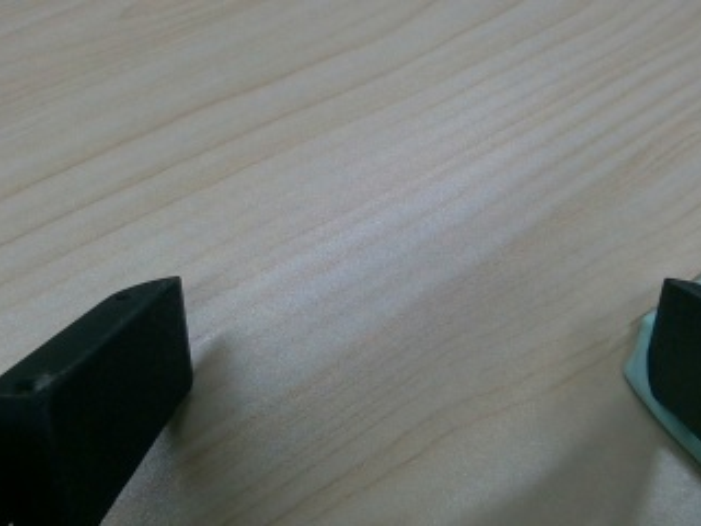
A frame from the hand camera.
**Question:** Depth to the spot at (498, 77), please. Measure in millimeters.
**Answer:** 135mm

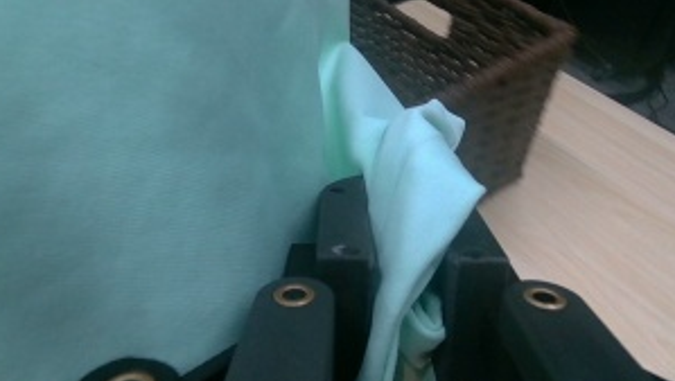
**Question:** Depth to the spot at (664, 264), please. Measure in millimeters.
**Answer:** 320mm

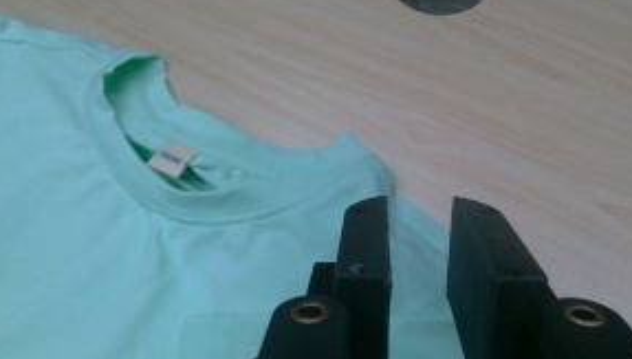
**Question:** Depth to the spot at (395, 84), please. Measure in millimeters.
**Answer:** 217mm

